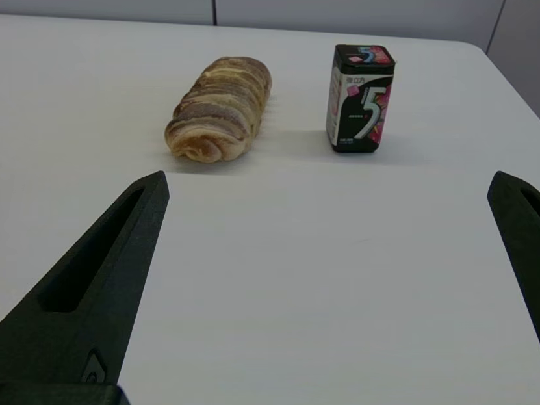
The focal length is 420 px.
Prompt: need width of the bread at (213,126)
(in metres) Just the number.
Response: 0.064

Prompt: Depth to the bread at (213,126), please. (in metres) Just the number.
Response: 0.313

